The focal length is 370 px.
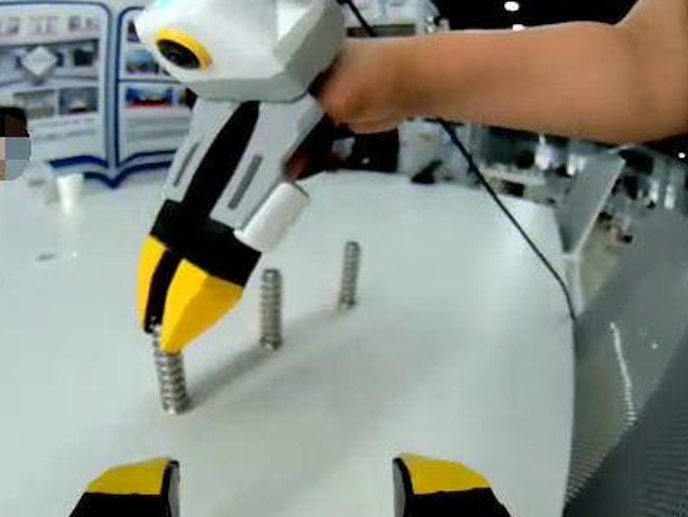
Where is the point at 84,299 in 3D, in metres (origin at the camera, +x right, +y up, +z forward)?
(-0.251, -0.036, 0.292)

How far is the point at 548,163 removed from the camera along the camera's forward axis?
11.490ft

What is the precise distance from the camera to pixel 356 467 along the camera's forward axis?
0.535ft

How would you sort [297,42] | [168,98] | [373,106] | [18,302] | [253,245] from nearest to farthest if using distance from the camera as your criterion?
[297,42], [253,245], [373,106], [18,302], [168,98]

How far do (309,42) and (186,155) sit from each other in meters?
0.090

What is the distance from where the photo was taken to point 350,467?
0.163 m

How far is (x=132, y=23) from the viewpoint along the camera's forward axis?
1.738m

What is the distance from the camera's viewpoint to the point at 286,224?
0.512 ft

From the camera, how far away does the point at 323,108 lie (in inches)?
6.17

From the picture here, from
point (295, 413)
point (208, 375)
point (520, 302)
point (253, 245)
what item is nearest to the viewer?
point (253, 245)

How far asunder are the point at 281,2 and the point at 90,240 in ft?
1.690

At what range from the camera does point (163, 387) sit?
0.571 ft

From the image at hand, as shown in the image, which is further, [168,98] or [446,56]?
[168,98]

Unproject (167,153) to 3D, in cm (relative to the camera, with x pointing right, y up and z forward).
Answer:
(-120.1, 76.0, 228.2)

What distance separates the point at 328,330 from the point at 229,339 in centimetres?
8.0

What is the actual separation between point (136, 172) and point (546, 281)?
7.910 ft

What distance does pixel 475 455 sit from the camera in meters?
0.175

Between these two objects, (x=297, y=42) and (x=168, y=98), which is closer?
(x=297, y=42)

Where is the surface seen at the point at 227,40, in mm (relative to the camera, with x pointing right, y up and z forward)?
(-39, 83, 116)

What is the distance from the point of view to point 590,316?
0.331m

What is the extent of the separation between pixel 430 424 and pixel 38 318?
0.334 meters

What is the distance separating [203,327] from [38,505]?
0.125m
